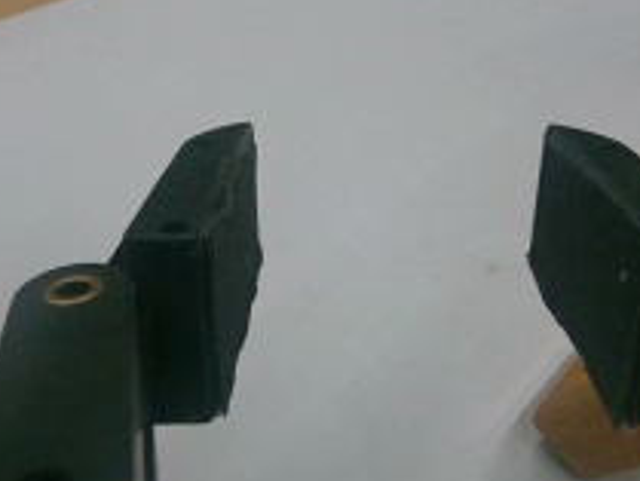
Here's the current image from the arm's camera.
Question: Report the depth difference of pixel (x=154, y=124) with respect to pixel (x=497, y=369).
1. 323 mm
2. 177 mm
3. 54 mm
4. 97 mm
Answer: 4

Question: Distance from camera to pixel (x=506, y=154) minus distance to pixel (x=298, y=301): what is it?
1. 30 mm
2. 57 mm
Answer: 2

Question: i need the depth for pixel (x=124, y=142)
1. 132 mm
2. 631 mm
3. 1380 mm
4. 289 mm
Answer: 4

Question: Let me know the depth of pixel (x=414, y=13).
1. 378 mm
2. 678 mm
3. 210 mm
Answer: 1

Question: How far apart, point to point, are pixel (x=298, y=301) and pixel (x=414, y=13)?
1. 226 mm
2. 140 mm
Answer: 1

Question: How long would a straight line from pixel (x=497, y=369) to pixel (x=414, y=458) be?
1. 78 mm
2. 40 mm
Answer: 2

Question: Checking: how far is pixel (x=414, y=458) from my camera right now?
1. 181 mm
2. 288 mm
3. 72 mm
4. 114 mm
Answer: 1

